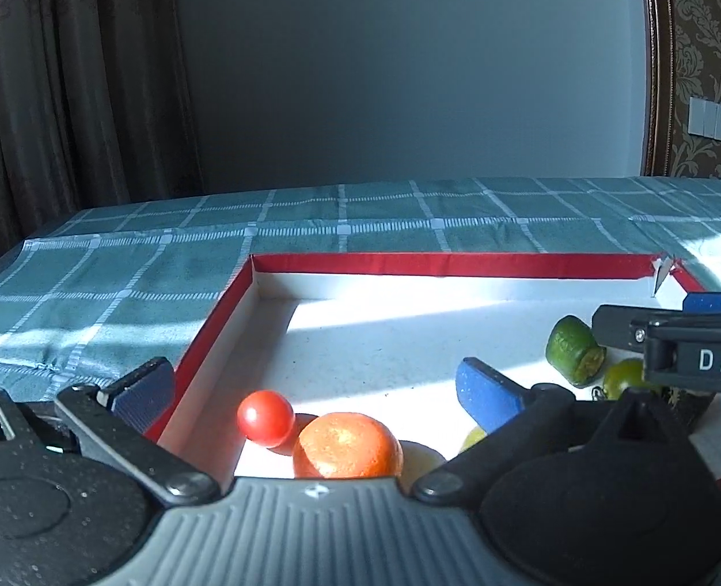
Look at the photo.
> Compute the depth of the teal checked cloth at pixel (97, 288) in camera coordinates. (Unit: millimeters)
325 millimeters.
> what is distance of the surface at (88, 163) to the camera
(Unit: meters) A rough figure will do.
0.75 meters.
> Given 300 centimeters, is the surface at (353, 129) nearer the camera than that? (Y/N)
Y.
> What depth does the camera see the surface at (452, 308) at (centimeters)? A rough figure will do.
28 centimeters.
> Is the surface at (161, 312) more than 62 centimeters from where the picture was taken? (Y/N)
N.
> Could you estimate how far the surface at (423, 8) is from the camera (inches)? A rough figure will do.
34 inches.
